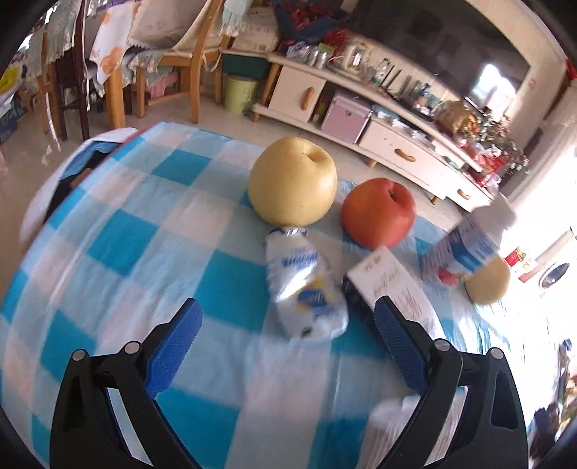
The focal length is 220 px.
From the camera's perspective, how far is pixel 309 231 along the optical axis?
217 millimetres

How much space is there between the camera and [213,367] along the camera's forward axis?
0.124 metres

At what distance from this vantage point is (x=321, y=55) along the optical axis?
32.46 inches

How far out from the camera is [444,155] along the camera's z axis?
1049 mm

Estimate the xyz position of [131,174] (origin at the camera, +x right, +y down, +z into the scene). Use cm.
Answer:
(-17.6, -7.1, 19.3)

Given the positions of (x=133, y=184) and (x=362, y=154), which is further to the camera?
(x=362, y=154)

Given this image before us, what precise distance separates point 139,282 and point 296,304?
12.1 cm

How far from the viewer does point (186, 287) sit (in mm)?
151

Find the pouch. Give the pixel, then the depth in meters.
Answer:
(305,285), 0.162 meters

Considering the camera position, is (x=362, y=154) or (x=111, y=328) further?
(x=362, y=154)

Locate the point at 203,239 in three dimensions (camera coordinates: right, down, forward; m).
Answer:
(-0.074, 0.001, 0.179)

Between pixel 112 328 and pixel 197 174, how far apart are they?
17.5 cm

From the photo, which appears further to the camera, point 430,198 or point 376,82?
point 430,198

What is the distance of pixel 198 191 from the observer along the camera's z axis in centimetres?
20.7

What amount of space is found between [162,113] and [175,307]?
1430 millimetres

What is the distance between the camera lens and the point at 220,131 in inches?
41.75

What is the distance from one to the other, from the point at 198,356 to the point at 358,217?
17.9cm

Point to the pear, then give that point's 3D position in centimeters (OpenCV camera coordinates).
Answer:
(292, 180), at (0.2, -4.3, 16.1)

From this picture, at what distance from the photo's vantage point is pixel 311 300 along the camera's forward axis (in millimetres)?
156
